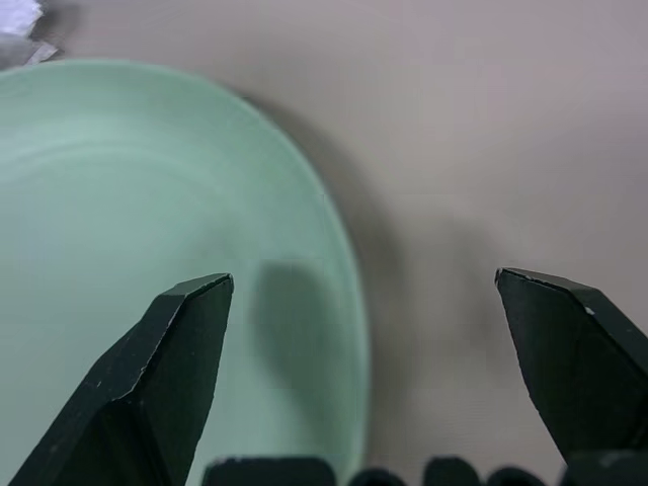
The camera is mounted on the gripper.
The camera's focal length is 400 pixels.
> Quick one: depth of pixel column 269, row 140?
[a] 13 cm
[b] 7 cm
a
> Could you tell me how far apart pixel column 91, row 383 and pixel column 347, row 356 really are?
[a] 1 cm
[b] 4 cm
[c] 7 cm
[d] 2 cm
c
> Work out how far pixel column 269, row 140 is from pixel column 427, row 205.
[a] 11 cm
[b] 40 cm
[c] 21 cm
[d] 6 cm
d
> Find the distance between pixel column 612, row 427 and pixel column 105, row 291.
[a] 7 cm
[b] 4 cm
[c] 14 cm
c
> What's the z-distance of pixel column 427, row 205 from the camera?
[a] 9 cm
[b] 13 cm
b
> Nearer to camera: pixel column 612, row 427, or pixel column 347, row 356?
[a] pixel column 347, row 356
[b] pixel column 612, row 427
b
